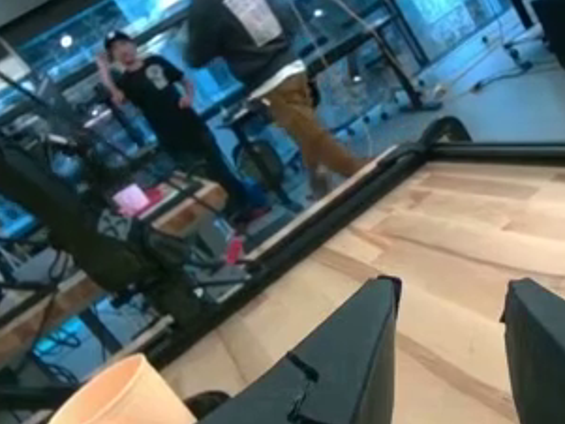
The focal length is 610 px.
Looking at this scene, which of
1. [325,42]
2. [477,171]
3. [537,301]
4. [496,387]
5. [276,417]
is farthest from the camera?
[325,42]

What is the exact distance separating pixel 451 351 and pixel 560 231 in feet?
0.448

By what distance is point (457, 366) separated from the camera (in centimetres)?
39.8

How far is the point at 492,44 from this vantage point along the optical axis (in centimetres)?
416.9

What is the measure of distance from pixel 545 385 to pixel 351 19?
4195mm

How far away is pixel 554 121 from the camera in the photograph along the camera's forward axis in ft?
9.485

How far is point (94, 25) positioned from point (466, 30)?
7.936 feet

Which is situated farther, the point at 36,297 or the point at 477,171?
the point at 36,297

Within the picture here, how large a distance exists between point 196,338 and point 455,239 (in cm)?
35.0

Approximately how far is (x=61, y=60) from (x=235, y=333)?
3730 mm

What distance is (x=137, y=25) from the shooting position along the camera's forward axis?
4038 millimetres

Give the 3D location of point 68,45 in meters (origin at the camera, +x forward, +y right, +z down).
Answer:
(4.038, -1.272, -1.016)

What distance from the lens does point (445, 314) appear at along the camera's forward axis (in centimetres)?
46.3

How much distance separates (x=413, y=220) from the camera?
2.195 feet

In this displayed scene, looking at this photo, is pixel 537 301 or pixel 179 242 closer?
pixel 537 301

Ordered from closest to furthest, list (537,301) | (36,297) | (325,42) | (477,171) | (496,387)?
(537,301), (496,387), (477,171), (36,297), (325,42)

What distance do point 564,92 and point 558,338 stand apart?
3496 mm

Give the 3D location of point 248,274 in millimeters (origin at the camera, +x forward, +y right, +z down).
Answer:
(787, -38, 79)

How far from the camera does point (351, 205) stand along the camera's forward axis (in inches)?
31.89

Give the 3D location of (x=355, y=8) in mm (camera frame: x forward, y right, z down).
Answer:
(4066, 497, -1365)

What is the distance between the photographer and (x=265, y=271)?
77.6 cm

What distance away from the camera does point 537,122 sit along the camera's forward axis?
3.031 metres

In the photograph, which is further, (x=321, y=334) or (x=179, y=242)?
(x=179, y=242)
